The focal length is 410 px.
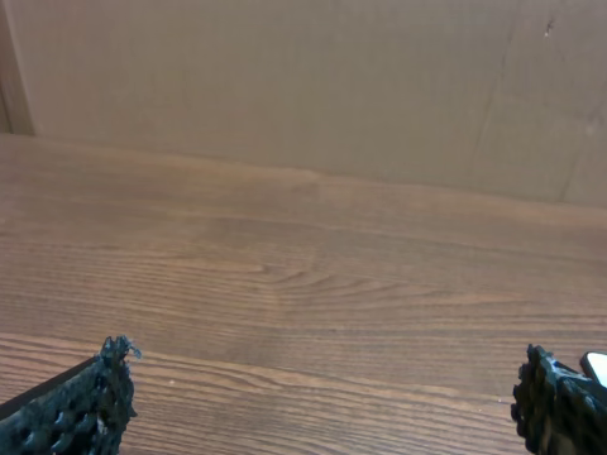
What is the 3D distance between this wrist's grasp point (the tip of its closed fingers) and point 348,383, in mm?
216

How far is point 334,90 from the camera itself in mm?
567

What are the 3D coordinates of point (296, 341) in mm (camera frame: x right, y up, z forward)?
(-5, -90, 326)

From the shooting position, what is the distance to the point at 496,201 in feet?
1.890

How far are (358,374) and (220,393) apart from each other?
0.324 feet

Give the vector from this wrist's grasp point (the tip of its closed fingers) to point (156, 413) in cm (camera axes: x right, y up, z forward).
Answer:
(-9.9, -8.5, 17.2)

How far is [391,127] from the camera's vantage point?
58.0 centimetres

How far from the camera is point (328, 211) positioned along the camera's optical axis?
1.695 ft

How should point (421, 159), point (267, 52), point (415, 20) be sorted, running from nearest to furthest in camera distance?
point (415, 20)
point (267, 52)
point (421, 159)

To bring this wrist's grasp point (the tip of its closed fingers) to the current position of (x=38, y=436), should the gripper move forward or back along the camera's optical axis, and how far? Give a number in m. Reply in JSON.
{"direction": "back", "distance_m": 0.025}

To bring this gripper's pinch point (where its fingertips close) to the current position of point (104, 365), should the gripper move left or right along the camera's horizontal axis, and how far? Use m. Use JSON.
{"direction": "left", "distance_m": 0.047}

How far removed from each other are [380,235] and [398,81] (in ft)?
0.735

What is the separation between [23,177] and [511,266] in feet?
1.980

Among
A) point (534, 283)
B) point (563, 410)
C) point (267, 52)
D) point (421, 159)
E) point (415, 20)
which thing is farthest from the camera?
point (421, 159)

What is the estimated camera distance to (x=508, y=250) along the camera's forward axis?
462mm

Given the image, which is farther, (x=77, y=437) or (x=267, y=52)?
(x=267, y=52)

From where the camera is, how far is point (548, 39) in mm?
500

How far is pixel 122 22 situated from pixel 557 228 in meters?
0.643

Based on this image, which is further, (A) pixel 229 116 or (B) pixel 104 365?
(A) pixel 229 116

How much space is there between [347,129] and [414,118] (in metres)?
0.096

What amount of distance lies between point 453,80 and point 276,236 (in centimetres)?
32.1

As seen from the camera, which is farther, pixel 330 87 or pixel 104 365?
pixel 330 87

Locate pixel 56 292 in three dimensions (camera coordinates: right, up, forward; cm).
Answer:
(-20.9, -5.5, 35.9)

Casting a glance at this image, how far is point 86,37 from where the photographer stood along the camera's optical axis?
0.583 metres

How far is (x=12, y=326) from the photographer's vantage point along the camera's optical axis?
325 mm

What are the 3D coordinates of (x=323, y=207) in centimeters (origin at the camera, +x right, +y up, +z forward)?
(2.6, 2.5, 52.6)

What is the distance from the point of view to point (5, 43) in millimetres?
607
